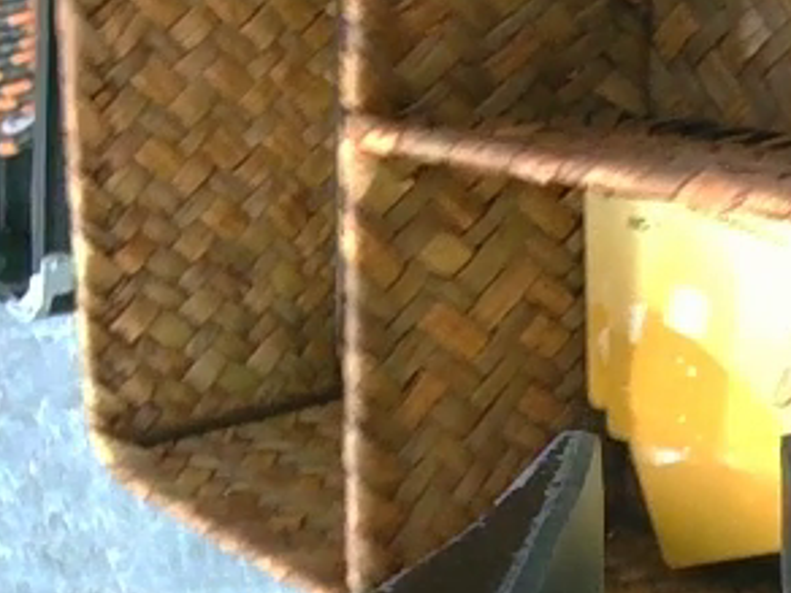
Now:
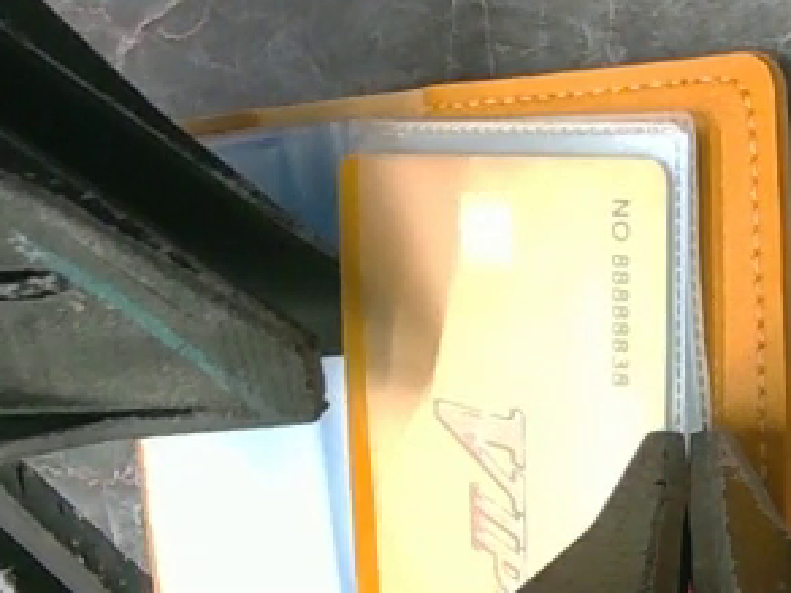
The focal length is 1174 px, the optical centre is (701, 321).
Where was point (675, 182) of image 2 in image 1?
out of view
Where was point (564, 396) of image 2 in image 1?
out of view
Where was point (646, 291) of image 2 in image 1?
out of view
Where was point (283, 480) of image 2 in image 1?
out of view
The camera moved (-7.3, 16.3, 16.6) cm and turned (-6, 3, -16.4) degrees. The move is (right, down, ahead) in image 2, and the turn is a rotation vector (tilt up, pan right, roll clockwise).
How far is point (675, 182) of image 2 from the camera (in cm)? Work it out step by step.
In image 1: out of view, so can't triangulate
Depth ≈ 14.7 cm
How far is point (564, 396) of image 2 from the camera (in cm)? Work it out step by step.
In image 1: out of view, so can't triangulate
Depth ≈ 15.9 cm
